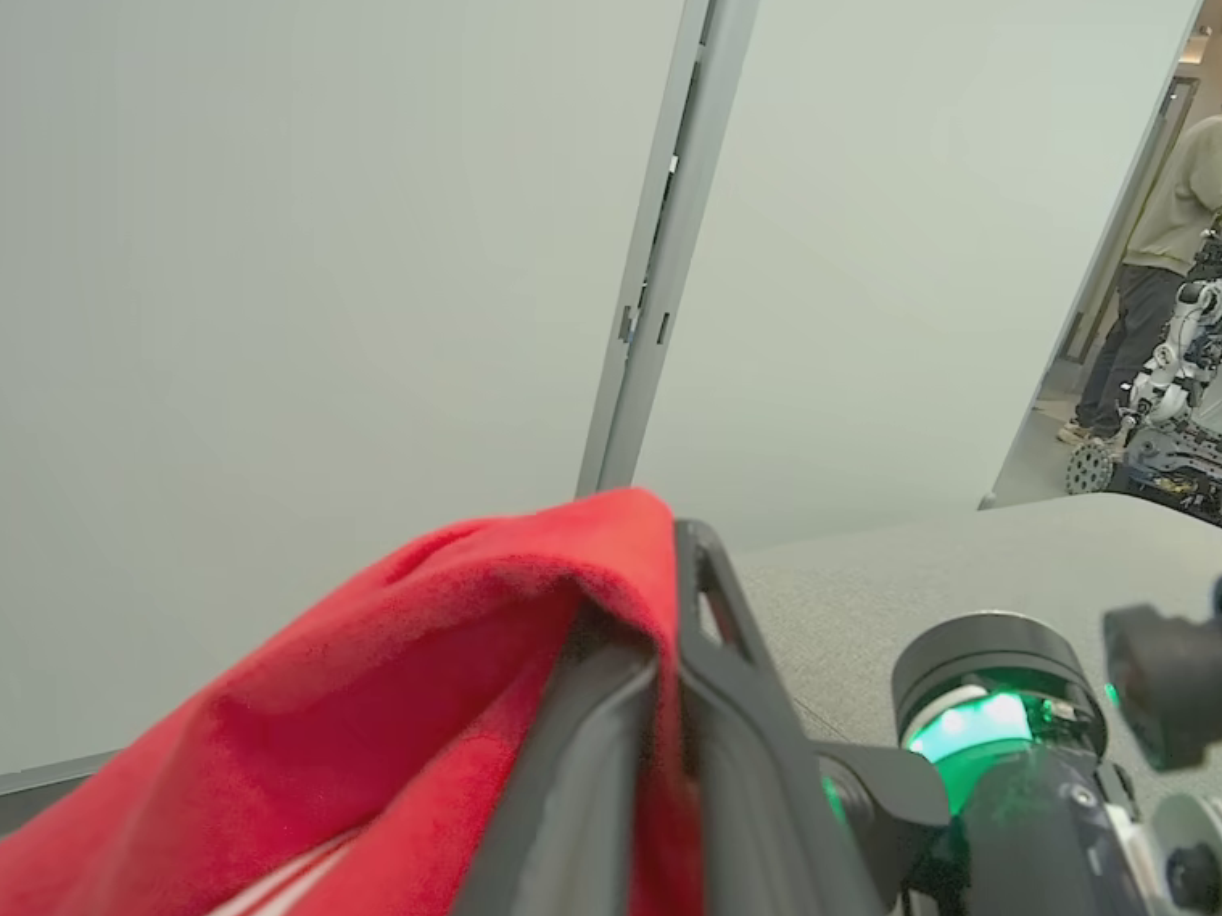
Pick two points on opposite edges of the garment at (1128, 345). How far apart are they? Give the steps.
True size ≈ 60.1 cm
Opposite edges: (1099, 433), (1154, 268)
Size in pixels = √((1154 - 1099)² + (433 - 268)²) = 174 px
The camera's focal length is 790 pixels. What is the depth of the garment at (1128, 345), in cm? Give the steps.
Distance from the camera = focal length · true size / size in pixels = 790 · 60.1 / 174 = 272.9 cm
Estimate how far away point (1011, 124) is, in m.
1.059
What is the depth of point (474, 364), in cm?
70.9
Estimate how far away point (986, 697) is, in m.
0.162
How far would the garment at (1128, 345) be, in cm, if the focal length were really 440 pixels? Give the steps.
Distance from the camera = focal length · true size / size in pixels = 440 · 60.1 / 174 = 152.0 cm
